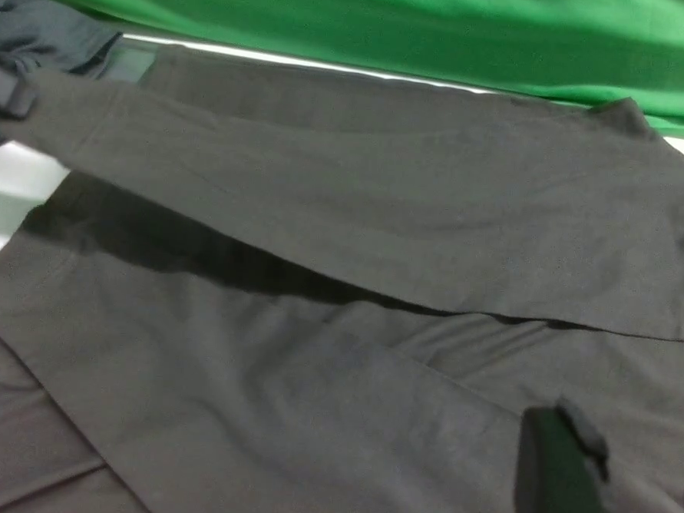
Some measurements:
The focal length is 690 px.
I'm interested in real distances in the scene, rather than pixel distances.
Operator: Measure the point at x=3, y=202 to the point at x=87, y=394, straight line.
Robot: 172 mm.
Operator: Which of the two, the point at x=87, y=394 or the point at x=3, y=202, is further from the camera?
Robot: The point at x=3, y=202.
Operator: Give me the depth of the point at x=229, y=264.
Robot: 479 mm.
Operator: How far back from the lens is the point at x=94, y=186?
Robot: 512 mm.
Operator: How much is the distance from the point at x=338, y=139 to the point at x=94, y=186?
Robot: 183 mm.
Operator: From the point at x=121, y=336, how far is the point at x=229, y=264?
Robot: 85 mm.
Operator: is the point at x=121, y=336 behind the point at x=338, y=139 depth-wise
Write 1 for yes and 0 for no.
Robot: 0
